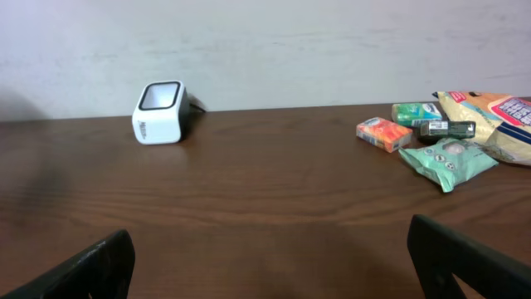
To get my fingers lined up with the orange pack seen at (386, 134), which way and how far do I move sideways?
right by 191 mm

I need to know whether the green packet seen at (450, 161) is less than 200 mm from the hand's fingertips.
no

how far till the fingertips are even with the orange pack seen at (386, 134)
approximately 323 mm

